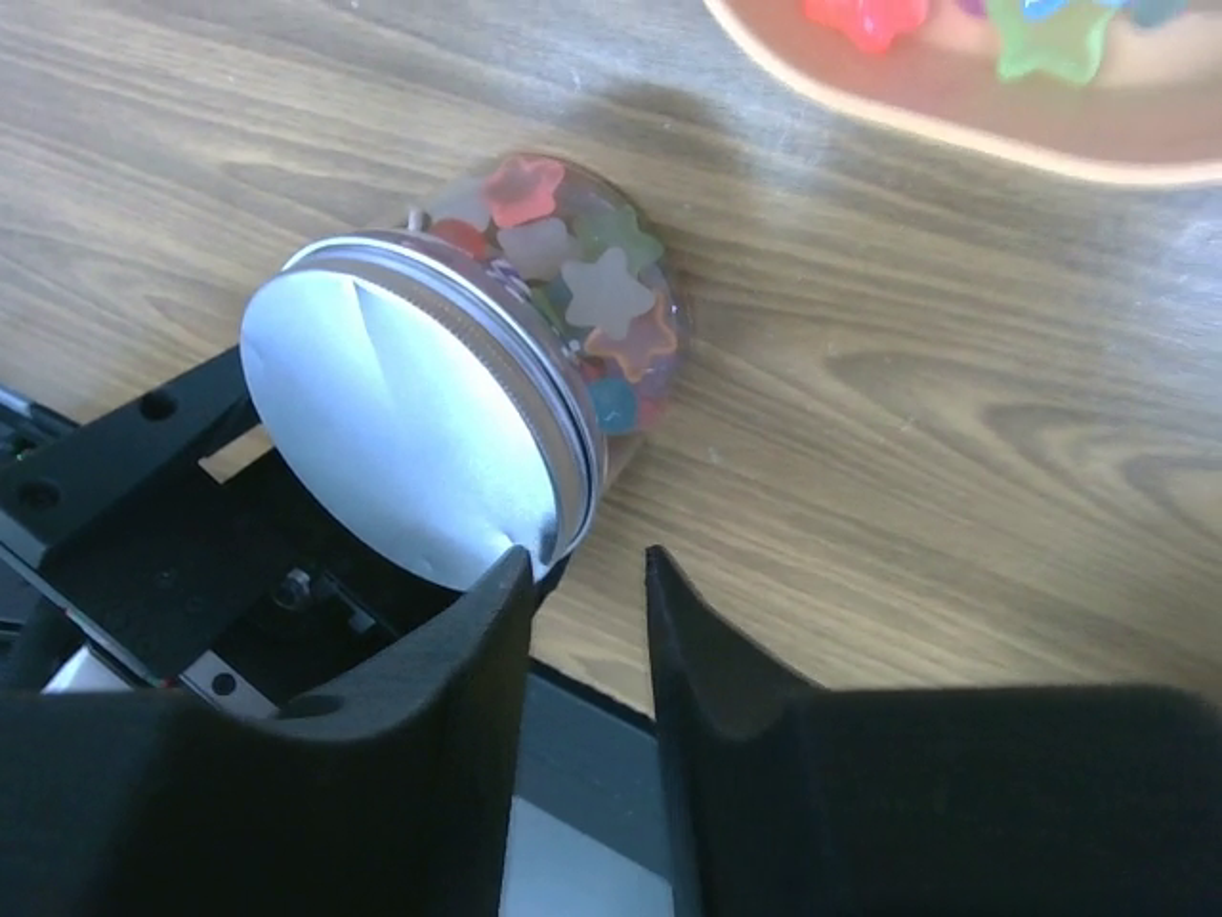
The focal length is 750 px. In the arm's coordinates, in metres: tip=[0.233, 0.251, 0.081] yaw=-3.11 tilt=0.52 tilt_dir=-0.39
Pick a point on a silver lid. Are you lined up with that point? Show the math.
Silver lid: pixel (422, 400)
Spot straight below the gripper: (710, 393)
Gap right in the image ≈ -0.032 m
Gap up in the image ≈ 0.030 m
Image right, in the arm's axes = (cos(yaw), sin(yaw)) = (cos(-3.11), sin(-3.11)) = (-1.000, -0.032)
Image up, in the arm's axes = (-sin(yaw), cos(yaw)) = (0.032, -1.000)
Move = gap right · image right + gap up · image up = -0.032 · (-1.000, -0.032) + 0.030 · (0.032, -1.000) = (0.033, -0.029) m
Goal = tip + move = (0.233, 0.251) + (0.033, -0.029) = (0.266, 0.222) m
Length of the move = √(0.033² + (-0.029)²) = 0.044 m
Lined up (within 0.02 m)? 0.044 ≥ 0.02, so no
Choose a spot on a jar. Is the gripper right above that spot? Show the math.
Jar: pixel (461, 367)
Spot straight below the gripper: (710, 393)
Gap right in the image ≈ -0.022 m
Gap up in the image ≈ 0.040 m
Image right, in the arm's axes = (cos(yaw), sin(yaw)) = (cos(-3.11), sin(-3.11)) = (-1.000, -0.032)
Image up, in the arm's axes = (-sin(yaw), cos(yaw)) = (0.032, -1.000)
Move = gap right · image right + gap up · image up = -0.022 · (-1.000, -0.032) + 0.040 · (0.032, -1.000) = (0.023, -0.039) m
Goal = tip + move = (0.233, 0.251) + (0.023, -0.039) = (0.256, 0.212) m
Length of the move = √(0.023² + (-0.039)²) = 0.045 m
Lined up (within 0.02 m)? 0.045 ≥ 0.02, so no
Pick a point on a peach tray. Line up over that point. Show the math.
Peach tray: pixel (1142, 125)
Spot straight below the gripper: (710, 393)
Gap right in the image ≈ 0.069 m
Gap up in the image ≈ 0.080 m
Image right, in the arm's axes = (cos(yaw), sin(yaw)) = (cos(-3.11), sin(-3.11)) = (-1.000, -0.032)
Image up, in the arm's axes = (-sin(yaw), cos(yaw)) = (0.032, -1.000)
Move = gap right · image right + gap up · image up = 0.069 · (-1.000, -0.032) + 0.080 · (0.032, -1.000) = (-0.066, -0.082) m
Goal = tip + move = (0.233, 0.251) + (-0.066, -0.082) = (0.167, 0.169) m
Length of the move = √((-0.066)² + (-0.082)²) = 0.105 m
Lined up to begin with (within 0.02 m)? 0.105 ≥ 0.02, so no
